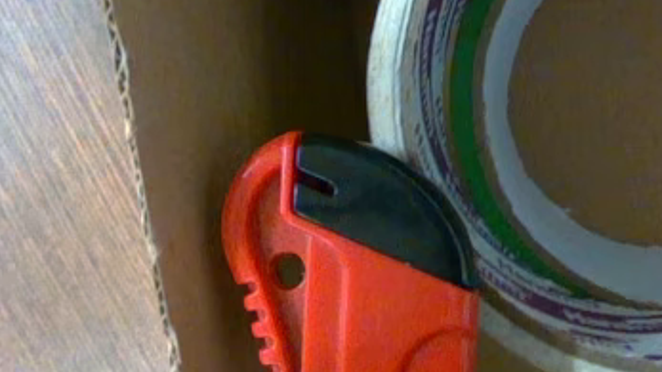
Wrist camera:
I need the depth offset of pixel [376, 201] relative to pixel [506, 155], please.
-2.9 inches

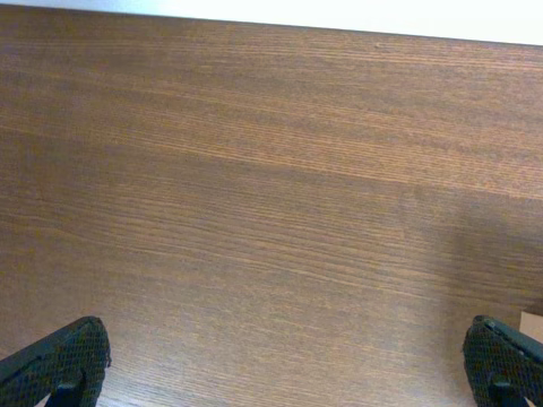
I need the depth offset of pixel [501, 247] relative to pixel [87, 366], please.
9.3 inches

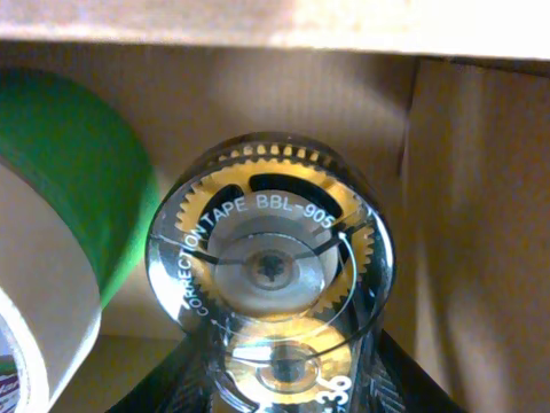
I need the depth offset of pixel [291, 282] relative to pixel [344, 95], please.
-2.1 inches

